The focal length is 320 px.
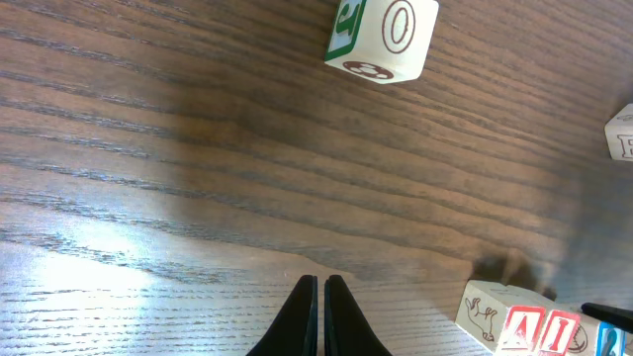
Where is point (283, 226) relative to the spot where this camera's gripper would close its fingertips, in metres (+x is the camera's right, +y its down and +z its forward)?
(-0.015, -0.011, 0.052)

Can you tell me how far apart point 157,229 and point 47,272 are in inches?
1.55

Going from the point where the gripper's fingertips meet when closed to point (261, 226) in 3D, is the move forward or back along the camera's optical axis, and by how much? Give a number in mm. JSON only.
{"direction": "forward", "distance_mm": 48}

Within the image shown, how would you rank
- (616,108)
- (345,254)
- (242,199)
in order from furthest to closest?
(616,108), (345,254), (242,199)

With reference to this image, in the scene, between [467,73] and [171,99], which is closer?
[171,99]

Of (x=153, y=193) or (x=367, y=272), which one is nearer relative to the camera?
(x=153, y=193)

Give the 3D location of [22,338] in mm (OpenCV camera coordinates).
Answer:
(-109, 59, 118)

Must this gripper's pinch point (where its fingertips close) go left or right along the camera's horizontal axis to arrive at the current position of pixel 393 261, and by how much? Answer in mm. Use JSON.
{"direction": "right", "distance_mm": 41}

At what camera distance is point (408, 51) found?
0.121 metres

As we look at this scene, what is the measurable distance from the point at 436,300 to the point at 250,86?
0.158 metres

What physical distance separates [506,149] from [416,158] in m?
0.065

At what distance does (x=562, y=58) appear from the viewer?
0.193 metres

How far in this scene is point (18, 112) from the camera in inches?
4.17

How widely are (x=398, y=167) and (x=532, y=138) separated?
9.8cm

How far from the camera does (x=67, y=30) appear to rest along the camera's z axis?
4.22 inches

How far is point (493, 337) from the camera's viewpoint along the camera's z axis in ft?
0.569

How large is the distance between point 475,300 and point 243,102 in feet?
0.557

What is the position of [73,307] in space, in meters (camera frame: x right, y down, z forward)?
(-0.094, 0.049, 0.122)

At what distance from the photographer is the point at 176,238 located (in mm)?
131

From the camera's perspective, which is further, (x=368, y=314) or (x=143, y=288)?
(x=368, y=314)

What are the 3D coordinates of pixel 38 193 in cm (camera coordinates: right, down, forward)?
(-9.9, 0.5, 11.2)

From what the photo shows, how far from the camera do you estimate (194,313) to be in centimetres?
13.9

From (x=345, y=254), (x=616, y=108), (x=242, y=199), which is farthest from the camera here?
(x=616, y=108)

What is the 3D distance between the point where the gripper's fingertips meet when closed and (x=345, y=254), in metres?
0.068

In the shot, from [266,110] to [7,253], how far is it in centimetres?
10.6

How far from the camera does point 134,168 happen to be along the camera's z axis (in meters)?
0.121

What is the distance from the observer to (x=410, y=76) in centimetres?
12.7
